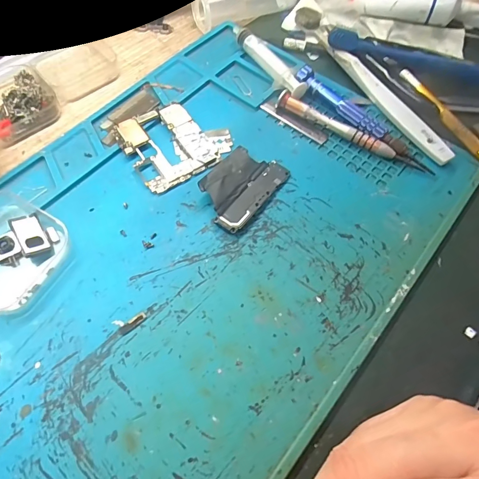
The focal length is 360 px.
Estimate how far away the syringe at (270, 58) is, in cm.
29.7
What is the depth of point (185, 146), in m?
0.261
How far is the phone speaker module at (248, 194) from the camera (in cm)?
24.5
